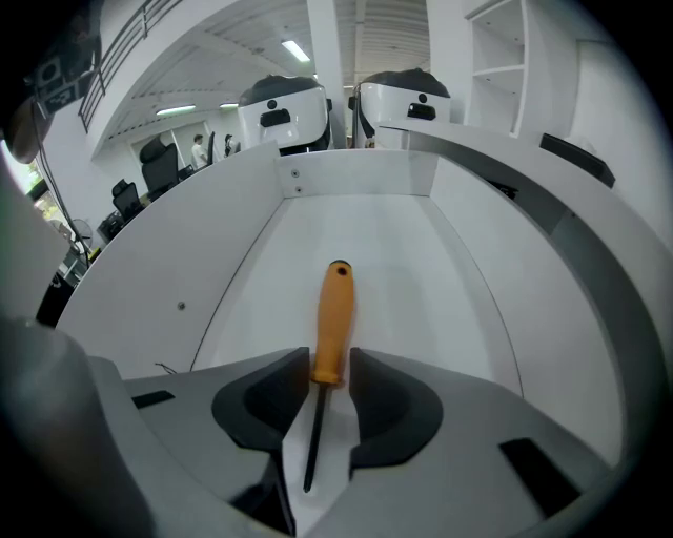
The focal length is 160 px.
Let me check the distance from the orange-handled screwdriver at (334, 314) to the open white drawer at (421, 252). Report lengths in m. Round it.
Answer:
0.12
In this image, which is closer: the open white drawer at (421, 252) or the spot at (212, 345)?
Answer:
spot at (212, 345)
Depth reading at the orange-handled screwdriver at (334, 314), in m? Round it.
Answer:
0.12
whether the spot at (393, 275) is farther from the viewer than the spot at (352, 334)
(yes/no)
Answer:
yes
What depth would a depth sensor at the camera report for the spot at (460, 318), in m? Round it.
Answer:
0.12
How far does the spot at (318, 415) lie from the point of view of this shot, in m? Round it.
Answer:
0.08
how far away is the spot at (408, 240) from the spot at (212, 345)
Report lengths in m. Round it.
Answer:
0.24
